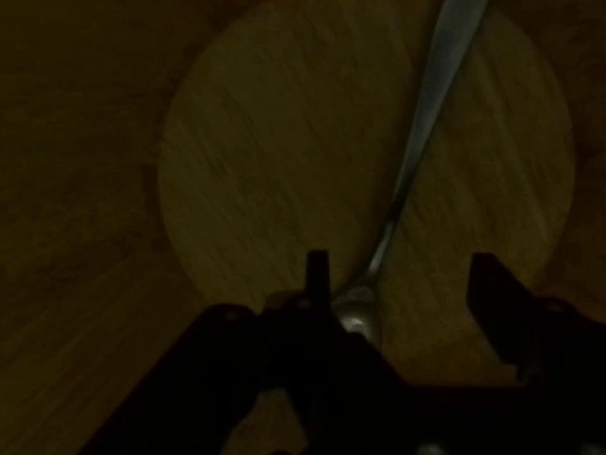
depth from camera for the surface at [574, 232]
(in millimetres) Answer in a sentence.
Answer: The surface at [574, 232] has a depth from the camera of 180 millimeters.
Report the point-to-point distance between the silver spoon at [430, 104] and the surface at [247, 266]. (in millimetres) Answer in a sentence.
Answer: The distance of the silver spoon at [430, 104] from the surface at [247, 266] is about 96 millimeters.
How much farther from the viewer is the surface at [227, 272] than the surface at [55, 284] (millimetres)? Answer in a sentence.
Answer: Relative to the surface at [55, 284], the surface at [227, 272] is further back by 51 millimeters.
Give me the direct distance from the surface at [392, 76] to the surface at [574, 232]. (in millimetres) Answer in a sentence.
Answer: Measured point to point, the surface at [392, 76] and the surface at [574, 232] are 96 millimeters apart.
